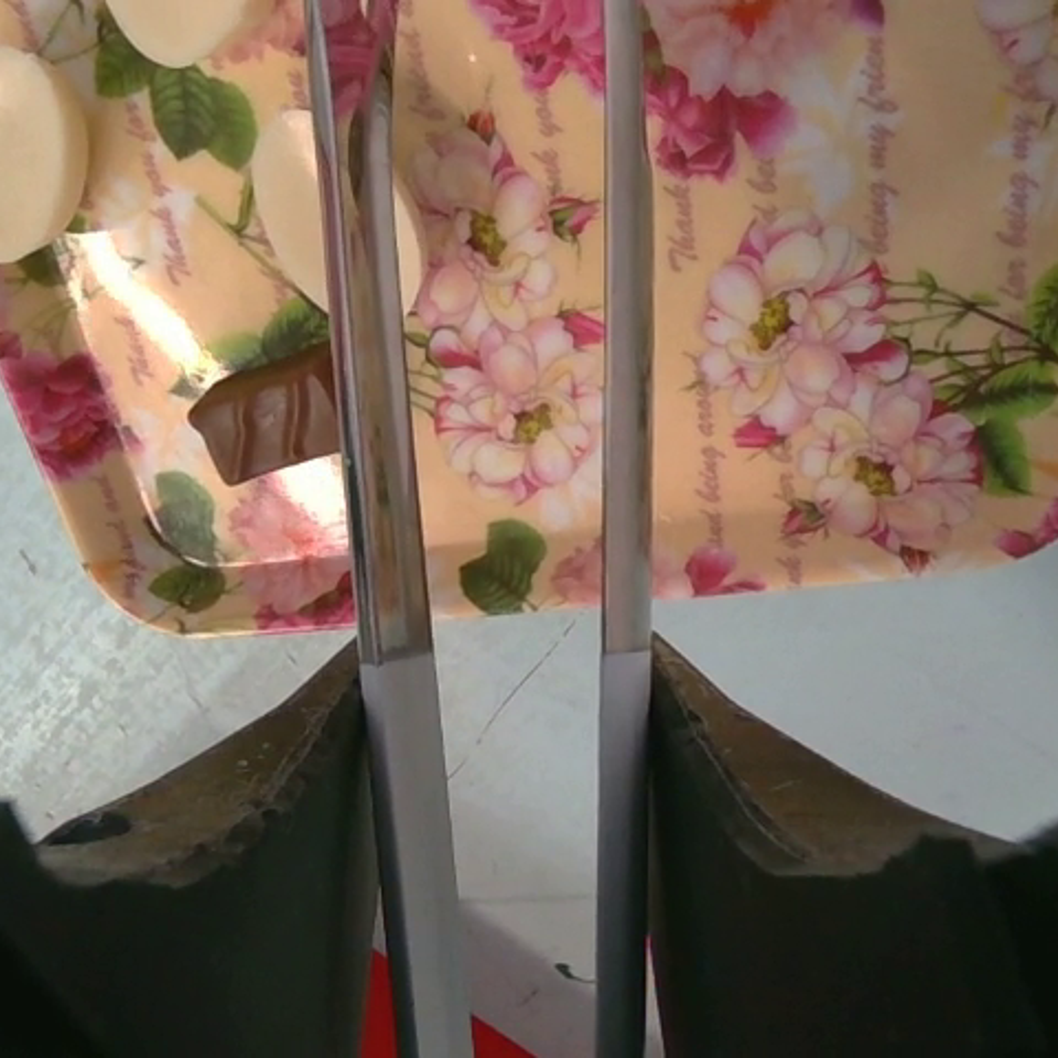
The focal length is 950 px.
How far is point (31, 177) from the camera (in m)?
0.18
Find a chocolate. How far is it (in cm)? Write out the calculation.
Pixel: (265, 419)
Opposite edges: (253, 368), (286, 466)
Apparent size = √((286 − 253)² + (466 − 368)²) = 103 px
Real size ≈ 2.1 cm
Depth = focal length × real size / apparent size = 950 × 2.1 / 103 = 19.4 cm
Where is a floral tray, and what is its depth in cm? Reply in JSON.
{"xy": [895, 142], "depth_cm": 16.2}
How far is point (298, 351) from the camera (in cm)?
19.7
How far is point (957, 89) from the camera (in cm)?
15.7
